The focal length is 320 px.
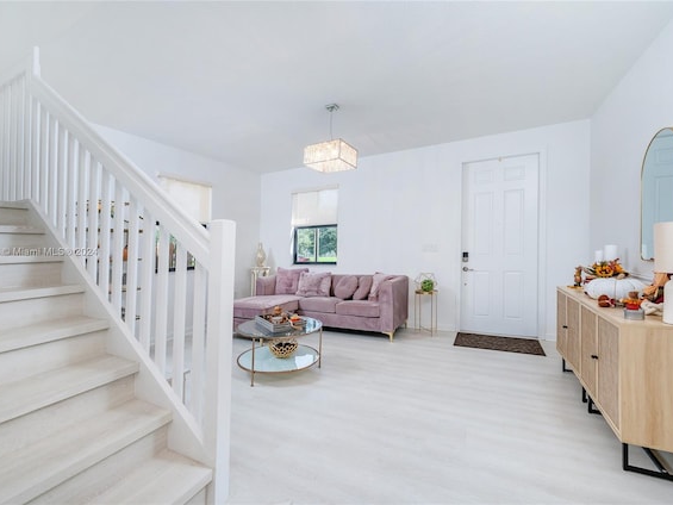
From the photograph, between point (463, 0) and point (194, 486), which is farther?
point (463, 0)

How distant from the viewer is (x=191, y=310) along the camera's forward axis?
4444 mm

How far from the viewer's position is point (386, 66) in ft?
8.68

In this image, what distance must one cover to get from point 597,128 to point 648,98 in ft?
3.90

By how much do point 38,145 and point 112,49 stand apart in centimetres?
108

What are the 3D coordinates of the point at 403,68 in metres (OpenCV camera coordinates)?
(0.56, -1.55, 2.69)

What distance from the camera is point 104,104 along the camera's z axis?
3.18 m

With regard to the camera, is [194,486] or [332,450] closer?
[194,486]

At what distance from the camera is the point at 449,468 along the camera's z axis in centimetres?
163

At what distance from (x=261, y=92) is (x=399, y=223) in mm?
2767

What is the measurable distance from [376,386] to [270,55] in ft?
9.19

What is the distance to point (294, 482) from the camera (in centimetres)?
150

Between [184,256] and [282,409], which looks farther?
[282,409]

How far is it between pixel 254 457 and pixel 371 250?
3768 millimetres

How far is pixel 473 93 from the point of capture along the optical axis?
3.14 meters

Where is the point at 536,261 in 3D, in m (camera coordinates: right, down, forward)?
(2.55, 0.12, 4.15)

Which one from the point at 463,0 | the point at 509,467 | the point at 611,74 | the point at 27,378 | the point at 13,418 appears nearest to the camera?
the point at 13,418

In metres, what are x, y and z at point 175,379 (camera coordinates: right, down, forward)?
(-0.69, 0.55, 1.34)

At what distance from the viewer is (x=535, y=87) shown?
3.07 m

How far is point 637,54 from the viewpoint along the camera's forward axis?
2578 mm

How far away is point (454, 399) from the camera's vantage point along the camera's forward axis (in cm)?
242

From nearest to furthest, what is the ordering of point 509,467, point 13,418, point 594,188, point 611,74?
point 13,418 < point 509,467 < point 611,74 < point 594,188

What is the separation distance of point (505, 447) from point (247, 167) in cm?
524
